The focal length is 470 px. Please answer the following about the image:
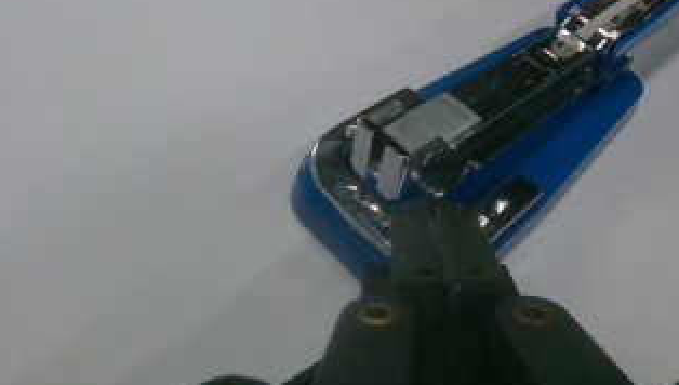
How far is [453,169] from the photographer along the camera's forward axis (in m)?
0.11

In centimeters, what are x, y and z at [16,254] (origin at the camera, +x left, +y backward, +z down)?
(8.1, -12.5, 1.6)

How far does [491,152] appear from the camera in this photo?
0.395 feet

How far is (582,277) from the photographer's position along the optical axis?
0.13m

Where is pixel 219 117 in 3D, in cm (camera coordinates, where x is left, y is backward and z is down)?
(3.8, -15.8, -2.4)

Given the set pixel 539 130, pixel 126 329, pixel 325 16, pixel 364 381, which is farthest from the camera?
pixel 325 16

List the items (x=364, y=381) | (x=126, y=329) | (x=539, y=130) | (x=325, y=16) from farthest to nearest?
(x=325, y=16), (x=539, y=130), (x=126, y=329), (x=364, y=381)

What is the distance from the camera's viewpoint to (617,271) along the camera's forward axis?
0.429ft

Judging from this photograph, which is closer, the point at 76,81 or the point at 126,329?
the point at 126,329

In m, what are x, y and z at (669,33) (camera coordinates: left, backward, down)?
(-0.157, -0.211, -0.076)

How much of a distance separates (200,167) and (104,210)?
0.091 ft

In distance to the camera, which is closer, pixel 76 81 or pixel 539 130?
pixel 539 130

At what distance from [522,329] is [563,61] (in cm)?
10.7

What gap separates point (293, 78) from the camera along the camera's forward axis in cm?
17.1

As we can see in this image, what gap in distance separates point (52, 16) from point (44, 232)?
0.314 ft

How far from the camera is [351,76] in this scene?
17.5 centimetres

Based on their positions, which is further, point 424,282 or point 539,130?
point 539,130

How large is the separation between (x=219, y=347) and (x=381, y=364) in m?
0.07

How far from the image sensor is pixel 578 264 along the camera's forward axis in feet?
0.43

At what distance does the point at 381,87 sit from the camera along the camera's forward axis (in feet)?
0.56

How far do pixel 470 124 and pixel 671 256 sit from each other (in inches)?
3.17

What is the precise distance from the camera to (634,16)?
156mm

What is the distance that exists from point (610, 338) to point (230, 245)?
106 mm
